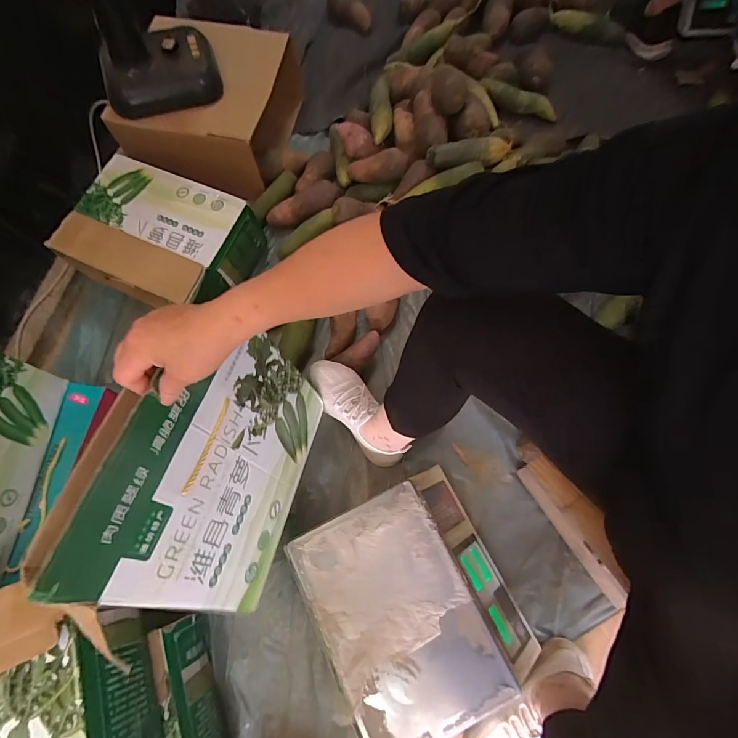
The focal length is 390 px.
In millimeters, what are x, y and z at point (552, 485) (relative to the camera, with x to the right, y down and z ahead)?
(255, 164, 544)

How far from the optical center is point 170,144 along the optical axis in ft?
3.017

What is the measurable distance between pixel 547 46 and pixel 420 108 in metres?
0.558

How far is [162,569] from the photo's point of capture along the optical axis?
1.355 ft

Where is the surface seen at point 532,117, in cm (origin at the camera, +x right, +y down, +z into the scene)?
(42.5, -65.3, 105.3)

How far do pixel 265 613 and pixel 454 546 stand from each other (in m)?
0.359

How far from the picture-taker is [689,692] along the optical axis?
14.91 inches

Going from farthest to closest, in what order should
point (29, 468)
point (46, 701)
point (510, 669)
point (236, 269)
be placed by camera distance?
point (236, 269) > point (29, 468) > point (510, 669) > point (46, 701)

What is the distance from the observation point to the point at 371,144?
3.073 feet

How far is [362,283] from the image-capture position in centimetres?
33.9

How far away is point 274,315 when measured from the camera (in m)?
0.341

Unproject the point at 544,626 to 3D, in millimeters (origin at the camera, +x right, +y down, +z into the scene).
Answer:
(302, 445, 662)

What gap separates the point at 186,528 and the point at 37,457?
0.396 metres

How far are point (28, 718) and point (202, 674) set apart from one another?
0.241 m

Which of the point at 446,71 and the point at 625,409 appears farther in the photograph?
the point at 446,71

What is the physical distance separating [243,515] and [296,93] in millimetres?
1145

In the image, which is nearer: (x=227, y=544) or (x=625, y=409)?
(x=625, y=409)

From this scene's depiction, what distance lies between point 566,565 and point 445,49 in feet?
4.078

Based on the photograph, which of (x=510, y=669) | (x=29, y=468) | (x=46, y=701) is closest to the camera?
(x=46, y=701)

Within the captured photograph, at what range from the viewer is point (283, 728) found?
0.612 meters

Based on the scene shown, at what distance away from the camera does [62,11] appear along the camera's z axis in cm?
77.6

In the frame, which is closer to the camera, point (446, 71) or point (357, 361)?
point (357, 361)

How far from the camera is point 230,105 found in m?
1.026
